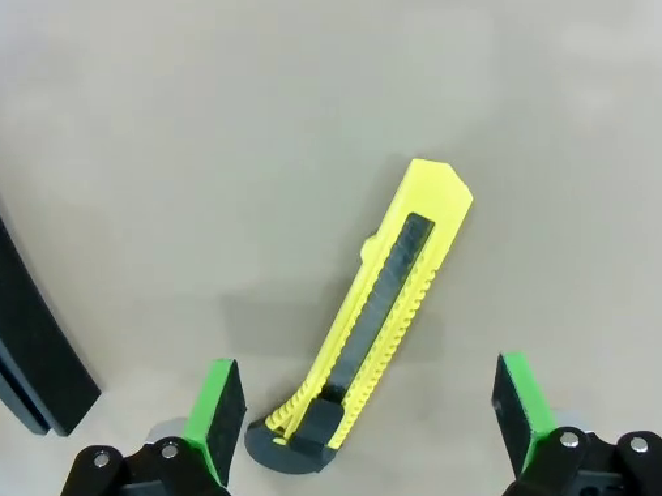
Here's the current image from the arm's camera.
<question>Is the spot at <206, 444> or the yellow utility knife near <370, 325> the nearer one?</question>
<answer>the spot at <206, 444></answer>
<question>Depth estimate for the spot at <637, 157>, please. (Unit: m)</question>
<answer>0.138m</answer>
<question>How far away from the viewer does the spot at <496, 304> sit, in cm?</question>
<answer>16.4cm</answer>
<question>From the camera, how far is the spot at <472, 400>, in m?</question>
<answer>0.181m</answer>
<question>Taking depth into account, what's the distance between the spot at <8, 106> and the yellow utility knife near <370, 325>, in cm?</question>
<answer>16.5cm</answer>
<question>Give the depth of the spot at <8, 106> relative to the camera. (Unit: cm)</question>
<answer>15.3cm</answer>
